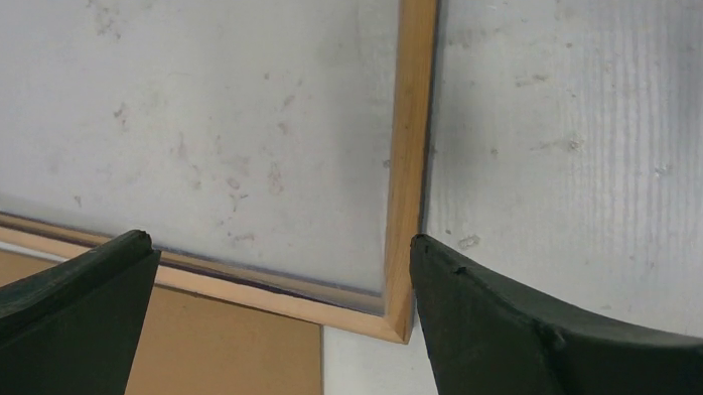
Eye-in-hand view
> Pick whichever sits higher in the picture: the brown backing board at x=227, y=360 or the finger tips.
the finger tips
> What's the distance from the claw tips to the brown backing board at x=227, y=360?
22.8 cm
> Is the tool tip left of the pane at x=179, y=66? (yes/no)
no
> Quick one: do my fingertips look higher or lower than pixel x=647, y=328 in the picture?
higher
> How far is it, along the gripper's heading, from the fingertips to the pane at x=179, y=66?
17.1 cm
